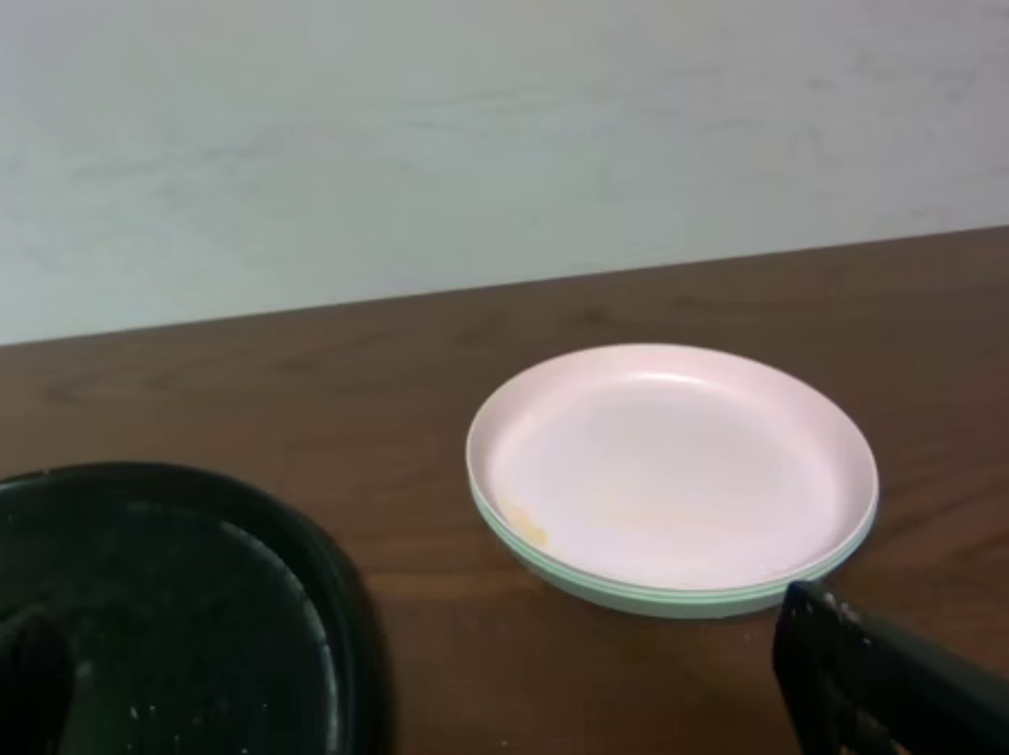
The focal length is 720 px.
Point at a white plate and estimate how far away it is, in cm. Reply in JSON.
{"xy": [675, 472], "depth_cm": 35.8}
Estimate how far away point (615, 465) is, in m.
0.367
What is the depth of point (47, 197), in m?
0.581
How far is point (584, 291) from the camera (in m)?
0.570
